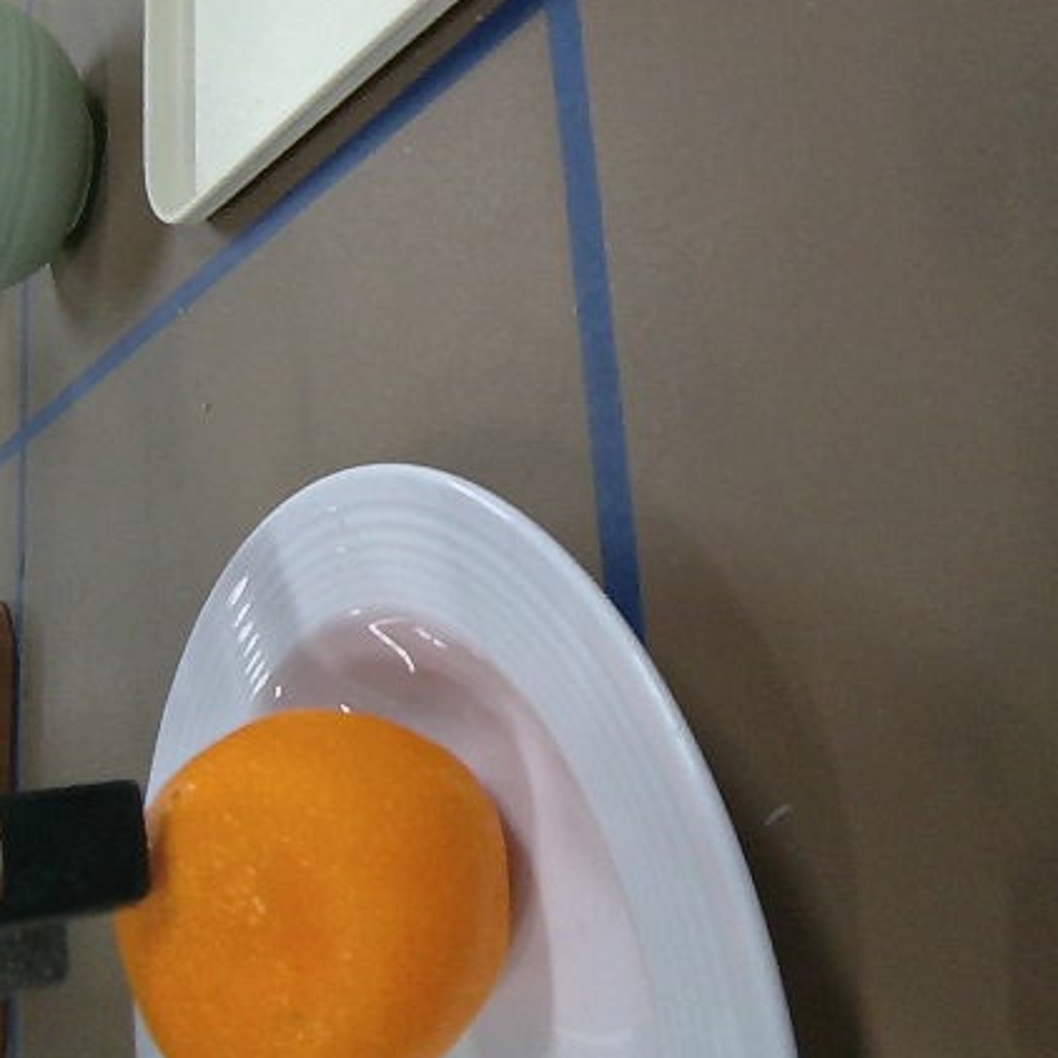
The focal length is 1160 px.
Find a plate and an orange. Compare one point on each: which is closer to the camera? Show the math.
Plate: pixel (399, 595), depth ≈ 23.6 cm
Orange: pixel (322, 921), depth ≈ 20.0 cm
Comparison: 20.0 < 23.6
Closer to the camera: orange
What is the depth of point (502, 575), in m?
0.205
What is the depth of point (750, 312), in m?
0.210
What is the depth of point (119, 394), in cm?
45.9
